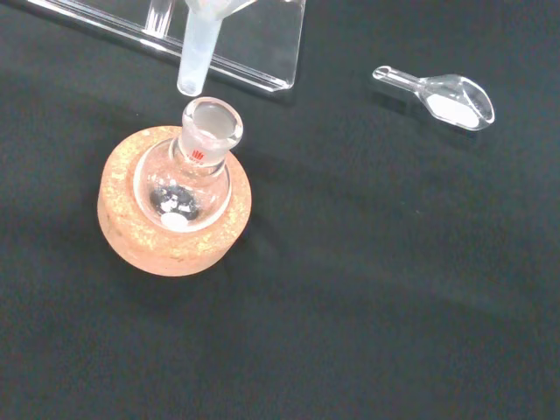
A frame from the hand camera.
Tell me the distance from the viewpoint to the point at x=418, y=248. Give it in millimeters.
The point at x=418, y=248 sits about 367 millimeters away.
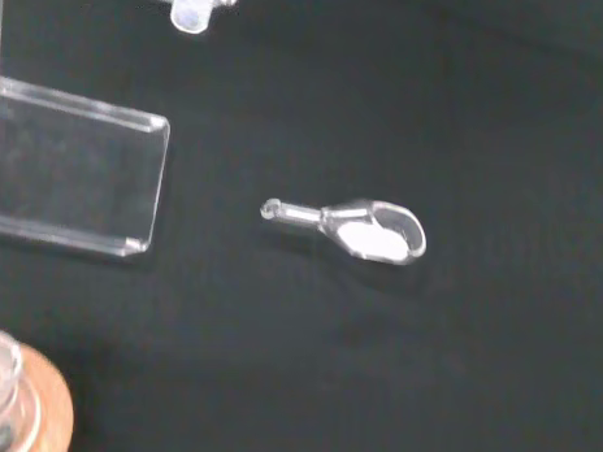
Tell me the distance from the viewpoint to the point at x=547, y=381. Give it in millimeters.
The point at x=547, y=381 sits about 501 millimeters away.
